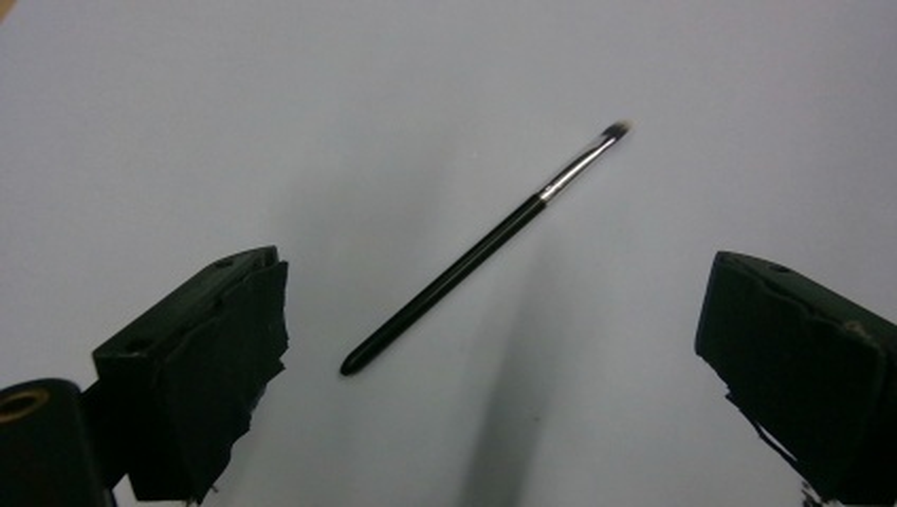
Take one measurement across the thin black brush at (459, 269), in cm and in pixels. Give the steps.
Physical size ≈ 15.8 cm
Edges: (342, 373), (626, 123)
Size in the image = √((626 − 342)² + (373 − 123)²) = 378 px
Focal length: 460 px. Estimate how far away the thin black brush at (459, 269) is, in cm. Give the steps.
Depth = focal length × physical size ÷ size in the image = 460 × 15.8 ÷ 378 = 19.2 cm
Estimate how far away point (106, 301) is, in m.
0.194
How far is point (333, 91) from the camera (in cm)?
21.8
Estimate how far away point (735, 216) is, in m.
0.183
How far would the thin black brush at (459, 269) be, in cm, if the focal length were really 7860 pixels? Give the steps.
Depth = focal length × physical size ÷ size in the image = 7860 × 15.8 ÷ 378 = 328.5 cm
